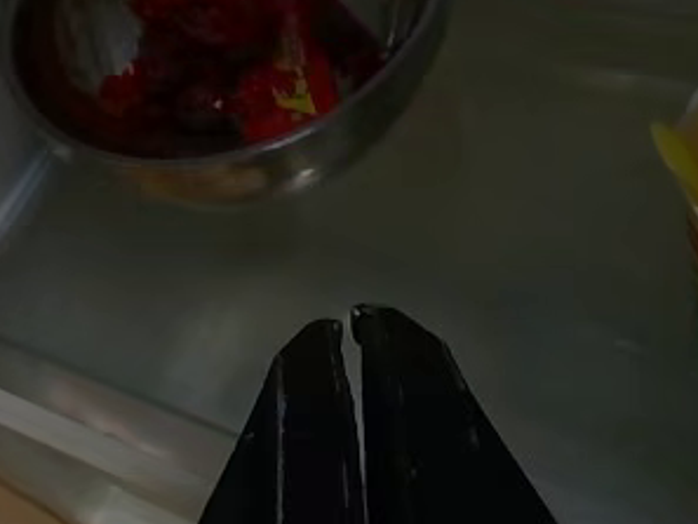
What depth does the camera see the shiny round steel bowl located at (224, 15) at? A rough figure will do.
39 cm.
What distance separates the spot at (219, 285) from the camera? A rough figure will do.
40 cm.
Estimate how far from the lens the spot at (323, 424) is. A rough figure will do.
9 cm.
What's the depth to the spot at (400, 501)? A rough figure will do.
8 cm.
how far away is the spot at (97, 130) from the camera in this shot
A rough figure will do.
36 cm.
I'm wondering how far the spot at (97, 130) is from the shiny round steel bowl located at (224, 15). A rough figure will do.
8 cm.
